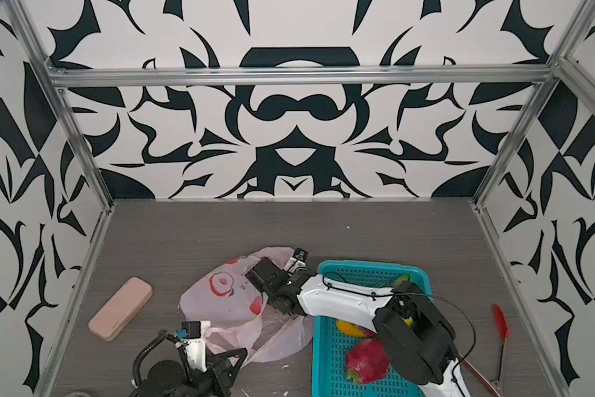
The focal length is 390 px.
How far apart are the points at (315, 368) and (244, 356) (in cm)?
14.5
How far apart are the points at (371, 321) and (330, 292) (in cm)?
12.0
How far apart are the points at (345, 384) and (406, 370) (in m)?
0.320
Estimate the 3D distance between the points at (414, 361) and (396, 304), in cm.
9.2
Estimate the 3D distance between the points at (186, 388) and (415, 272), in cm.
60.0
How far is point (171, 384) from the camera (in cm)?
60.8
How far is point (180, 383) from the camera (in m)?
0.618
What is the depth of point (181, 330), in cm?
71.9
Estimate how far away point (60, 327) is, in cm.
102.2
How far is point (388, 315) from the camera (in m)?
0.562
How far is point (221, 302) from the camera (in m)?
0.906
